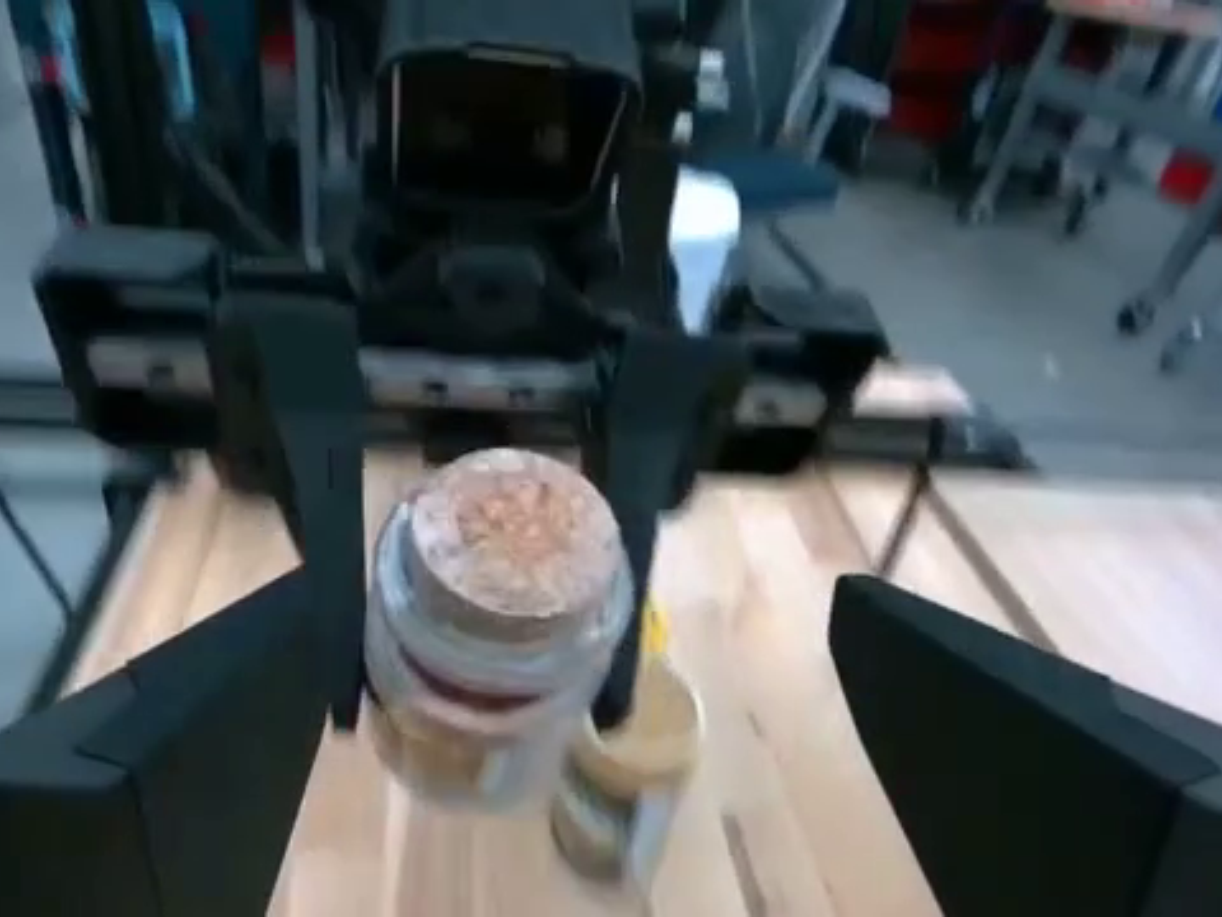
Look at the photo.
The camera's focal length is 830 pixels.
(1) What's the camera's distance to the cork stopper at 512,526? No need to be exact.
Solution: The depth is 12 cm.
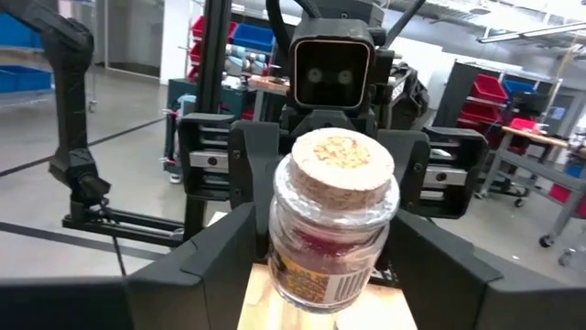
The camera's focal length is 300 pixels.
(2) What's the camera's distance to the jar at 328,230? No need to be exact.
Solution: The depth is 8 cm.
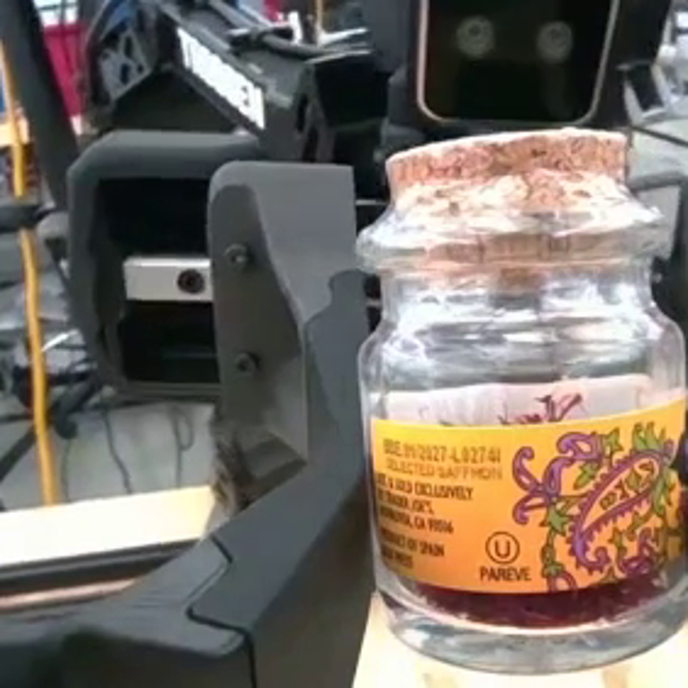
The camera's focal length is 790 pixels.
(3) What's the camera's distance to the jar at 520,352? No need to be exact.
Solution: The depth is 8 cm.
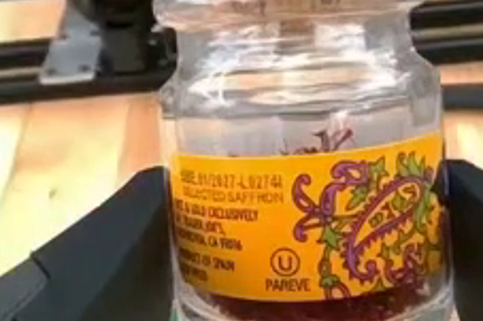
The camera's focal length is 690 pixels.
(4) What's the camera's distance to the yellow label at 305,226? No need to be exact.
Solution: The depth is 8 cm.
